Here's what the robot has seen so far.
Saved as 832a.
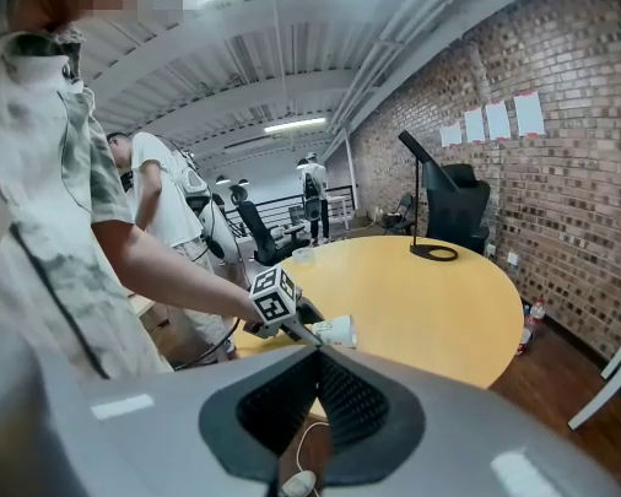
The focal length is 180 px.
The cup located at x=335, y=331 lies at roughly 1.2 feet from the camera.
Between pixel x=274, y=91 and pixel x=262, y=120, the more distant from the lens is pixel x=262, y=120.
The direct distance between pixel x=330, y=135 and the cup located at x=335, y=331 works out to 17.1 feet.
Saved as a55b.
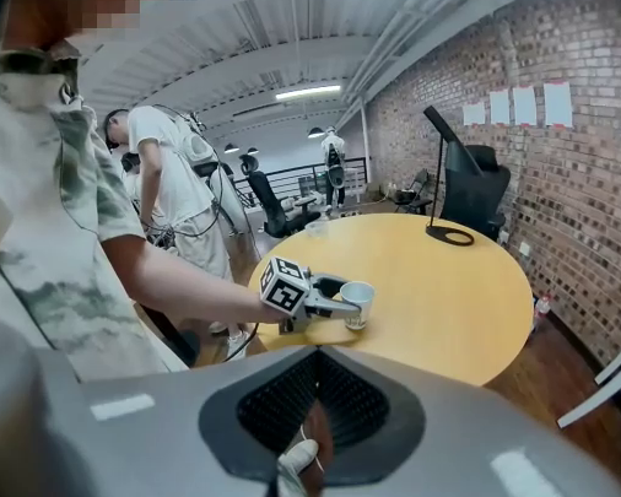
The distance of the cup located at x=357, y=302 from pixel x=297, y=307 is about 0.4 feet.
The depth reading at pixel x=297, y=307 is 1.0 feet.
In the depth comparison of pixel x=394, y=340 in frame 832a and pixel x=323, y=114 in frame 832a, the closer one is pixel x=394, y=340 in frame 832a.
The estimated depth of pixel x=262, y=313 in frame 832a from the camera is 1.0 feet.
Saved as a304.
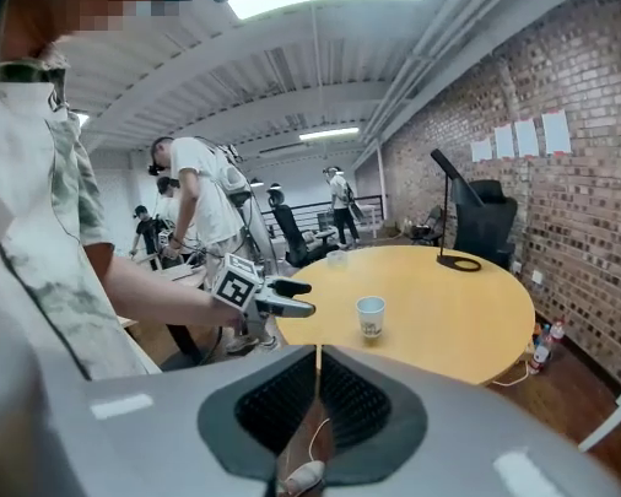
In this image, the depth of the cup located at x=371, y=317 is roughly 1.3 feet.
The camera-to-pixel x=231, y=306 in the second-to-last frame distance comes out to 1.0 feet.
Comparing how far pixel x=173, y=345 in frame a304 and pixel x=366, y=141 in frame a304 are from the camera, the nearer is pixel x=173, y=345 in frame a304.
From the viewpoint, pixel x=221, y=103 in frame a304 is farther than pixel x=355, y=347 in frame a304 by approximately 6.7 feet.
